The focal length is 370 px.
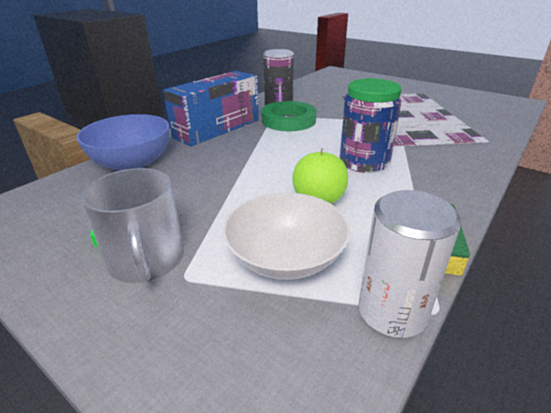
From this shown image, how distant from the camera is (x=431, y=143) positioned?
0.683m

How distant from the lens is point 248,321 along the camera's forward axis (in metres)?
0.356

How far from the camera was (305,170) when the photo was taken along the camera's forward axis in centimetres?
47.8

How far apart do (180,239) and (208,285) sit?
6.6cm

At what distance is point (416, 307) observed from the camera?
0.308 m

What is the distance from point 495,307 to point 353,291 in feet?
3.295

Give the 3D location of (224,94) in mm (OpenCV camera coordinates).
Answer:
(-96, -212, 697)

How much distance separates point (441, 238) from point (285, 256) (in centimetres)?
19.3

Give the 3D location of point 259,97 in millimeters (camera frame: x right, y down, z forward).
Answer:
(-40, -273, 924)

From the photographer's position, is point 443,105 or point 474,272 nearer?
point 443,105

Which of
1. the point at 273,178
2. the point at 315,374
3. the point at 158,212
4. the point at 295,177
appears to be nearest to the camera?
the point at 315,374

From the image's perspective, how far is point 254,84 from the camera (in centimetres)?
74.3

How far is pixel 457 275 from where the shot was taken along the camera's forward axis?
1.319 ft

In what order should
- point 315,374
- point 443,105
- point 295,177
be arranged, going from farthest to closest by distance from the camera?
point 443,105 → point 295,177 → point 315,374

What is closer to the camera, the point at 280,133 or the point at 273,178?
the point at 273,178

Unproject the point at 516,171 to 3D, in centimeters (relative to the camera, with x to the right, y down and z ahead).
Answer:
(122.5, -17.6, 186.9)

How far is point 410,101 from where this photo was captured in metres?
0.881

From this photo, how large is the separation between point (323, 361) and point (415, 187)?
33.3cm

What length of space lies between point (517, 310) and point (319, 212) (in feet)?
3.388

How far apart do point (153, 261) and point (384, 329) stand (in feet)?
0.790

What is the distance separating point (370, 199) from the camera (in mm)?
528

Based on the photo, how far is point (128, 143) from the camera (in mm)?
668
